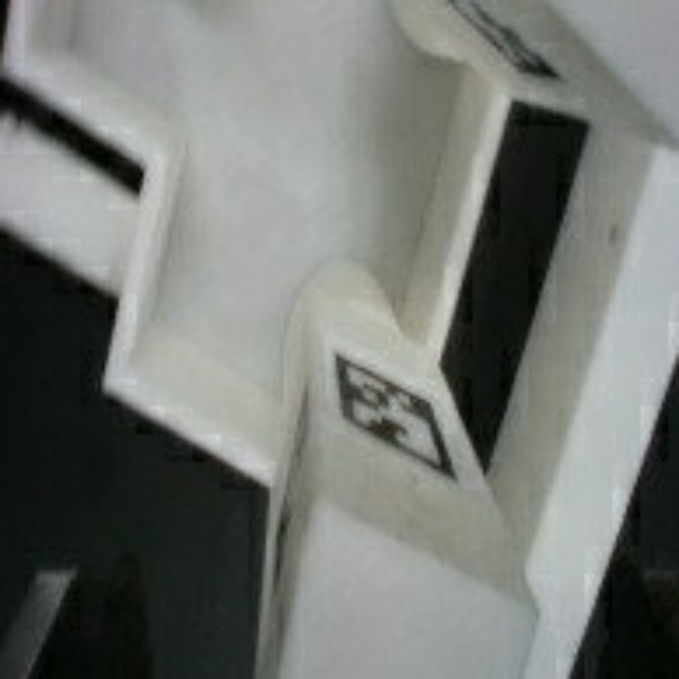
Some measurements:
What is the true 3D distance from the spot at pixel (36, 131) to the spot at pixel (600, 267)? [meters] approximately 0.143 m
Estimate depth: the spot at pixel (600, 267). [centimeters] approximately 13.7 cm
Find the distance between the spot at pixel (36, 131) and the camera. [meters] approximately 0.140 m
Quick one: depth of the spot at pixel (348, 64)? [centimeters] approximately 14.2 cm
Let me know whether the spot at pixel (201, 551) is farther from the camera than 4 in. yes
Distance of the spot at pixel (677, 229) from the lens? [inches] approximately 5.0 in
